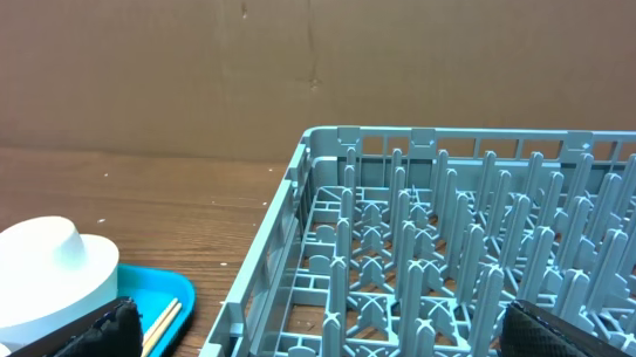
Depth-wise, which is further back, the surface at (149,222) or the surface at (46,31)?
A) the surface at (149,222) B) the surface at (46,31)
B
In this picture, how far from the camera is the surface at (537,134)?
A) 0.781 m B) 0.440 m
B
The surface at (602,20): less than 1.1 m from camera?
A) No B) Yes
B
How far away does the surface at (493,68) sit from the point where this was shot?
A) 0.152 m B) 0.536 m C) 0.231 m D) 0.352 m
B
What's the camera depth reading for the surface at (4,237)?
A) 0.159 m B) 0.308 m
B
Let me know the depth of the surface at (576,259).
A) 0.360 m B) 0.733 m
A
